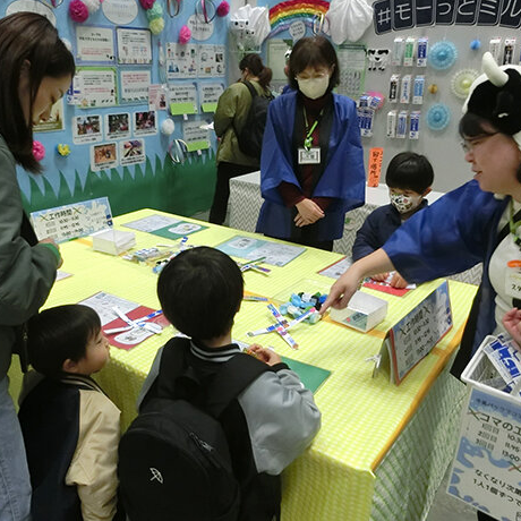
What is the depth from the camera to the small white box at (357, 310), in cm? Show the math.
Edges: (330, 309), (374, 328)
True span parallel to the image plane ≈ 14.5 cm
Span in the image = √((374 − 330)² + (328 − 309)²) = 48 px
Focal length ≈ 520 px
Depth = focal length × true span / span in the image = 520 × 14.5 / 48 = 157.1 cm
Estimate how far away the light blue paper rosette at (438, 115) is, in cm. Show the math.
Edges: (438, 102), (438, 132)
True span parallel to the image plane ≈ 22.8 cm
Span in the image = 132 − 102 = 30 px
Depth = focal length × true span / span in the image = 520 × 22.8 / 30 = 395.2 cm
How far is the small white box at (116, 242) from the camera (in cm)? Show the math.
Edges: (91, 242), (135, 242)
True span parallel to the image plane ≈ 18.0 cm
Span in the image = 135 − 91 = 44 px
Depth = focal length × true span / span in the image = 520 × 18.0 / 44 = 212.7 cm
